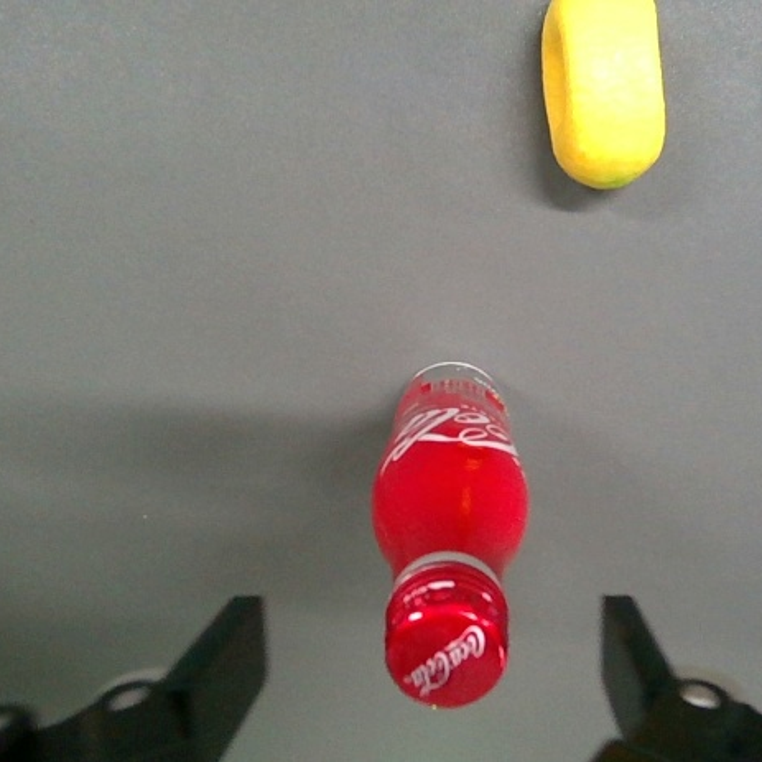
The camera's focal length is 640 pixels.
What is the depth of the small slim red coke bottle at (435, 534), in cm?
18.8
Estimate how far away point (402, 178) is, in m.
0.284
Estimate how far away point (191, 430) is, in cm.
30.8
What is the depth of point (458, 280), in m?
0.296
